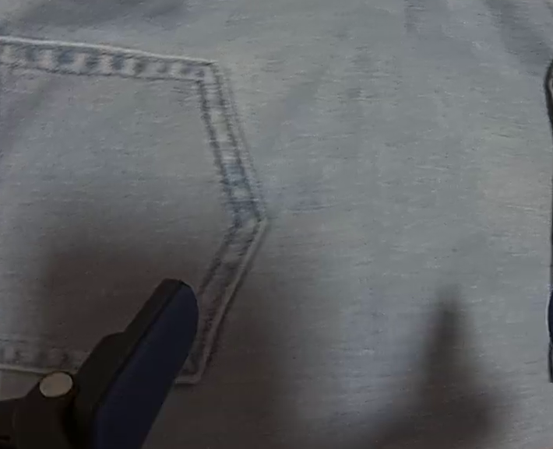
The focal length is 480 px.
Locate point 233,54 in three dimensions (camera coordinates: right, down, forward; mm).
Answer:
(-15, -55, 150)

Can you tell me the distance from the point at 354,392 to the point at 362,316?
23 mm

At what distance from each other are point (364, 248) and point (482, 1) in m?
0.12

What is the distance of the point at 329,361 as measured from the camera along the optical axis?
0.14 m

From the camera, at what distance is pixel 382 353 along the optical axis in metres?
0.14

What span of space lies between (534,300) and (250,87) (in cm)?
12.3

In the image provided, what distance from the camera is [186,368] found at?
0.421 ft

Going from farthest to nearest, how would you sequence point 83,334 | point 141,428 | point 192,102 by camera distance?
point 192,102
point 83,334
point 141,428

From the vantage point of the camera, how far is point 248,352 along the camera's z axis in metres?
0.13

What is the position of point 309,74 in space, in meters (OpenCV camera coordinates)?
(0.010, -0.050, 0.155)

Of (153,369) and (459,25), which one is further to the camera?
(459,25)

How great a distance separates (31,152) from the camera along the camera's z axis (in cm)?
13.3

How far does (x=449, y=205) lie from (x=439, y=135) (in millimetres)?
26

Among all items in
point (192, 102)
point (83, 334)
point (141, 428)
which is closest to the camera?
point (141, 428)

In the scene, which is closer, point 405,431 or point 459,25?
point 405,431

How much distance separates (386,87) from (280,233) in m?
0.07

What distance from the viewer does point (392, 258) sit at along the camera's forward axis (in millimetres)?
147

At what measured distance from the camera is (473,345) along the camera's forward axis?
144 mm

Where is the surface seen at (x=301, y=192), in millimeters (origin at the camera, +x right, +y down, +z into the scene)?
(7, -10, 146)

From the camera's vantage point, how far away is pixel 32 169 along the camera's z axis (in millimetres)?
132

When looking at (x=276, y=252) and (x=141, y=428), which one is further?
(x=276, y=252)

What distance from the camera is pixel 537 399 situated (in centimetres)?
14.3

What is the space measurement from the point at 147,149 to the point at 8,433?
9.3cm
